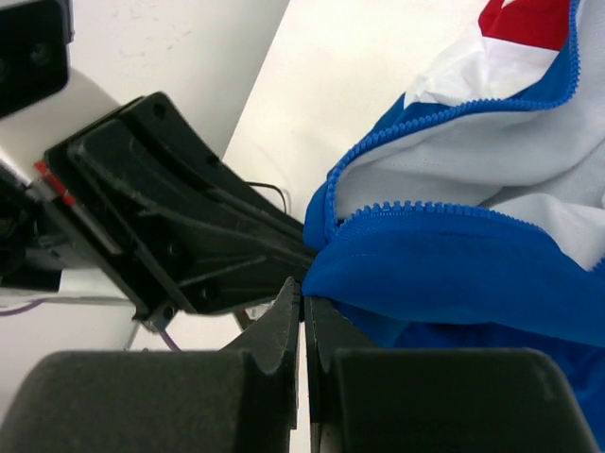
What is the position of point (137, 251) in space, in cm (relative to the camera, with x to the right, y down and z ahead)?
(-7.8, 1.0, 17.1)

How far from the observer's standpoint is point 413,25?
0.383 metres

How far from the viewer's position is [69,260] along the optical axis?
21.2 cm

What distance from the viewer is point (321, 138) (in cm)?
46.5

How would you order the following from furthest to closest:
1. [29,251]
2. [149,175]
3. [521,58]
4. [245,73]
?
[245,73], [521,58], [29,251], [149,175]

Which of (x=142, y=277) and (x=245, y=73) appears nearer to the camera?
(x=142, y=277)

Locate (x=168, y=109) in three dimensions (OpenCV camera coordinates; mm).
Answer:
(-67, -58, 178)

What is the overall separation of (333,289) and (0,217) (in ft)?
0.585

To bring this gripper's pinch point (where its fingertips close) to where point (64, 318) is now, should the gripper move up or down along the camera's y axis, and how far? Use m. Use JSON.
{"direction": "down", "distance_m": 0.164}

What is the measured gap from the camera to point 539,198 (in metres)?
0.243

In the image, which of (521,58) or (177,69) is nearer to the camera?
(521,58)

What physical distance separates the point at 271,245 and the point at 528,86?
0.218 metres

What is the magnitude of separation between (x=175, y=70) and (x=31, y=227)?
51.2 cm

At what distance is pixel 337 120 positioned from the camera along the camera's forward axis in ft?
1.473

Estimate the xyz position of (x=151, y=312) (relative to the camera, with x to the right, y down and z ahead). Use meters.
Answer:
(-0.077, 0.042, 0.184)

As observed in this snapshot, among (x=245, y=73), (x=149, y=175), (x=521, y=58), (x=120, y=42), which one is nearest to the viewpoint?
(x=149, y=175)

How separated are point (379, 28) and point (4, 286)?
42.5 centimetres

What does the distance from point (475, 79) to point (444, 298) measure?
205 millimetres

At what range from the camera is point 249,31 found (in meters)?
0.649

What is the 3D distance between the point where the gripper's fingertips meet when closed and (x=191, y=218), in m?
0.056

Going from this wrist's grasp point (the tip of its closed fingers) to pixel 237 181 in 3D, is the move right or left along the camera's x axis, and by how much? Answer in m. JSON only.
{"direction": "left", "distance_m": 0.032}

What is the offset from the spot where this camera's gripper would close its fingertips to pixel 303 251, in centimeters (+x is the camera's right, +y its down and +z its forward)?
(0.1, -1.3, 1.7)

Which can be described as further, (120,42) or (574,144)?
(120,42)

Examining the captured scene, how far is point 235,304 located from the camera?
187 millimetres

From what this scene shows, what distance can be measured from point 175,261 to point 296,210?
31.0 cm

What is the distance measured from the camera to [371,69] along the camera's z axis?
0.419m

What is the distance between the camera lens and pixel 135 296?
0.589 feet
